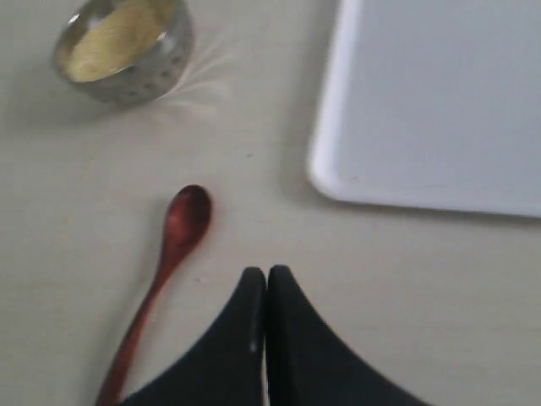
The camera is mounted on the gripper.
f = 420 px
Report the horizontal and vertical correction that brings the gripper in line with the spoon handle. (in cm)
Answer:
10.3 centimetres left and 15.2 centimetres down, then it's aligned.
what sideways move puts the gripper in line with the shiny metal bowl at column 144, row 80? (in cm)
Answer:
My estimate is 10.5 centimetres left.
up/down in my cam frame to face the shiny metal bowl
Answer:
The gripper should go up.
